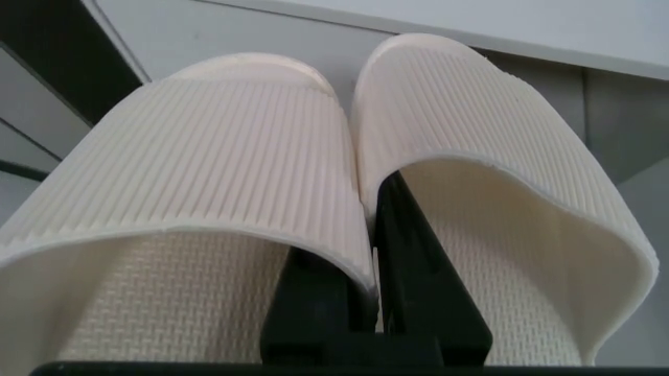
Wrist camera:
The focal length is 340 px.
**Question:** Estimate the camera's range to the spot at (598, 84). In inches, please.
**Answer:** 17.8 inches

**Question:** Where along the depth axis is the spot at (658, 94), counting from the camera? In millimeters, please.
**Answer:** 337 millimeters

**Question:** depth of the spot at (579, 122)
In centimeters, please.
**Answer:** 47.4 centimeters

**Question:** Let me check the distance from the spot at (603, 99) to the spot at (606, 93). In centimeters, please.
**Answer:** 0.8 centimeters

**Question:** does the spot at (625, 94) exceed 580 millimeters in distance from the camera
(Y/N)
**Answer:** N

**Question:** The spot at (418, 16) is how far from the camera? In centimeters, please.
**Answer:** 32.2 centimeters

